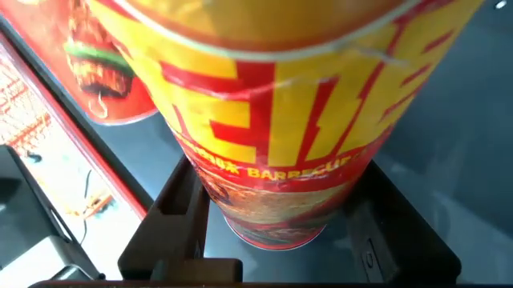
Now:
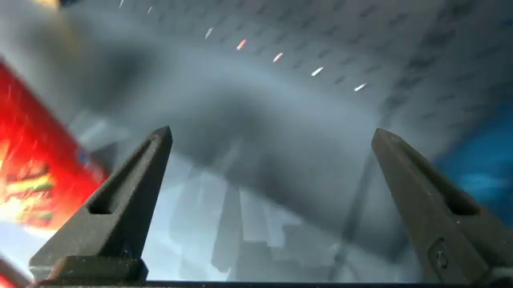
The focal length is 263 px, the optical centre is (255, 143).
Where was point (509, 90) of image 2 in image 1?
out of view
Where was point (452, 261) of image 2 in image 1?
on the gripper
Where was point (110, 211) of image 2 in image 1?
on the gripper
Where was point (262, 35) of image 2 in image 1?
out of view
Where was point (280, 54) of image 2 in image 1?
out of view
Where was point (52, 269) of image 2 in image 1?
on the gripper
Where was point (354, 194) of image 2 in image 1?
out of view
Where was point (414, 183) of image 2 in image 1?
on the gripper
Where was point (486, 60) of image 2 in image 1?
out of view
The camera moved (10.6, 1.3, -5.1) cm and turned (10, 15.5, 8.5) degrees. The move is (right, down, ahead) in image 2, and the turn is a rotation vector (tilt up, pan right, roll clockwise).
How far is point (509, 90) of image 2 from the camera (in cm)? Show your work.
Same point in image 1: out of view, so can't triangulate
Depth by eye ≈ 21.0 cm
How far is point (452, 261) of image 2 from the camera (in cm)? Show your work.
Same point in image 1: it moves with the camera, so can't triangulate
Depth by eye ≈ 7.3 cm
